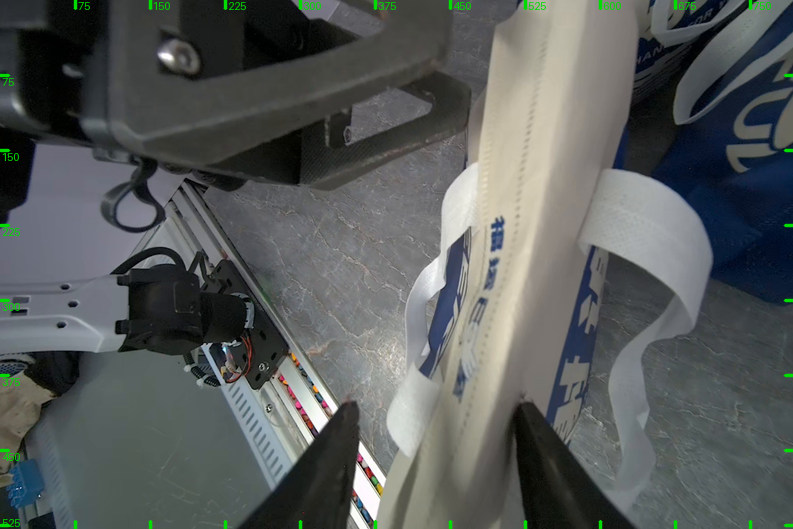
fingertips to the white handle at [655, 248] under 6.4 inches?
yes
